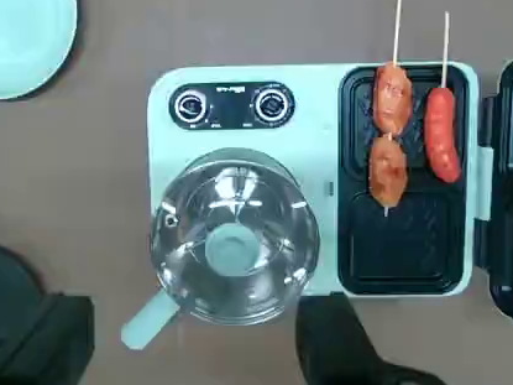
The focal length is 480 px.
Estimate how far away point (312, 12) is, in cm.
55.3
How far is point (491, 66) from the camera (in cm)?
55.2
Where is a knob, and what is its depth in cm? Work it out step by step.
Pixel: (190, 107)
Endpoints: (173, 106), (207, 106)
Apparent size = 207 − 173 = 34 px
Physical size ≈ 3.6 cm
Distance from the camera = focal length × physical size / apparent size = 480 × 3.6 / 34 = 50.8 cm
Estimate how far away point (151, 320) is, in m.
0.484
